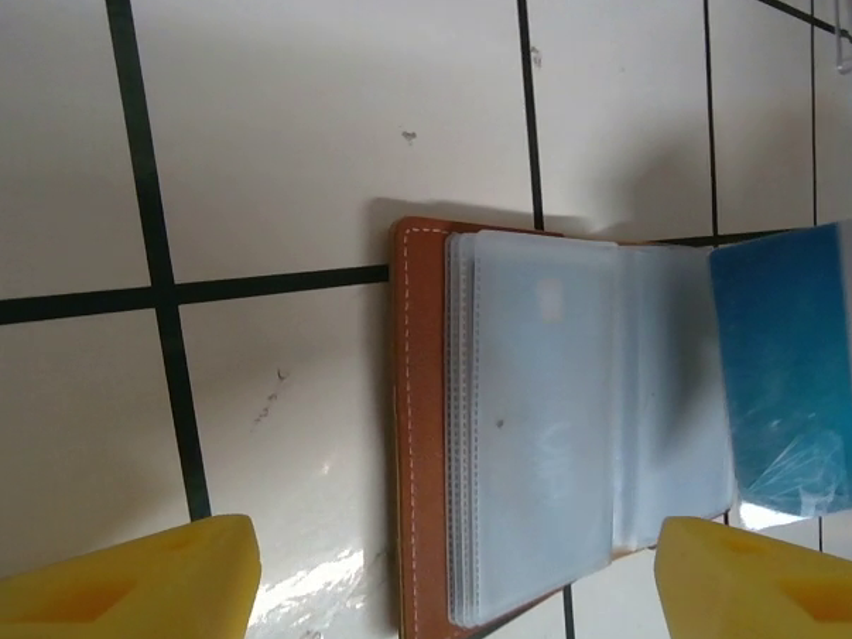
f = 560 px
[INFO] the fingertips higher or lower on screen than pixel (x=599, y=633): Higher.
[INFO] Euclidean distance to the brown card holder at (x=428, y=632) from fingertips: 2 inches.
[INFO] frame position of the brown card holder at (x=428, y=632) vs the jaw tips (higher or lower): Lower.
